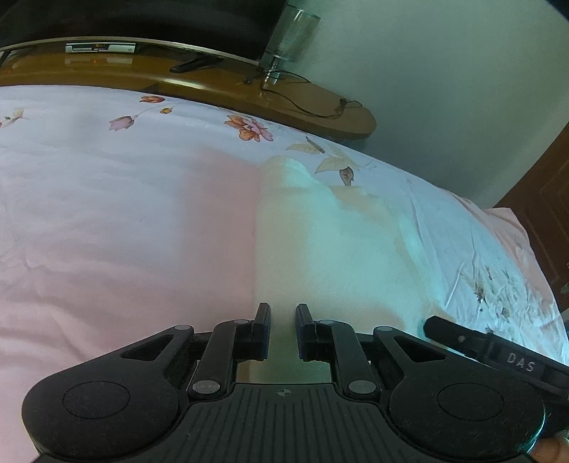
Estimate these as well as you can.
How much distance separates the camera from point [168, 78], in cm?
55.0

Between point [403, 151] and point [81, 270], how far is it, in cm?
140.3

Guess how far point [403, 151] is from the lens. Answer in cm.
121.3

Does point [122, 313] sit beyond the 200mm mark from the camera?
No

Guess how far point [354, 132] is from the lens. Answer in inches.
30.3

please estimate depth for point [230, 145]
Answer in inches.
12.2

